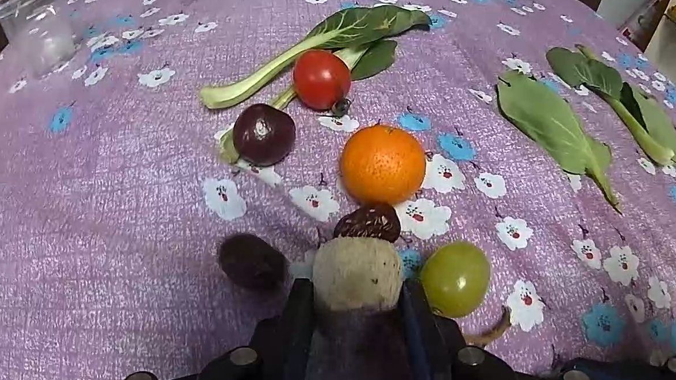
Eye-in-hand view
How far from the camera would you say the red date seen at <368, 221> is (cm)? 13.3 centimeters
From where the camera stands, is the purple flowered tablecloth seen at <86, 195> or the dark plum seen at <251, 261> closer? The dark plum
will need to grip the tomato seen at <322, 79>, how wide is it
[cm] 3.1 centimeters
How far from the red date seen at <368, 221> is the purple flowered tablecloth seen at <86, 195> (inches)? 5.5 inches
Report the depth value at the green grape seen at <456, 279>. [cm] 11.2 centimeters
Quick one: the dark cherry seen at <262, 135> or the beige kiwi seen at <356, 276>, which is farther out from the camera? The dark cherry
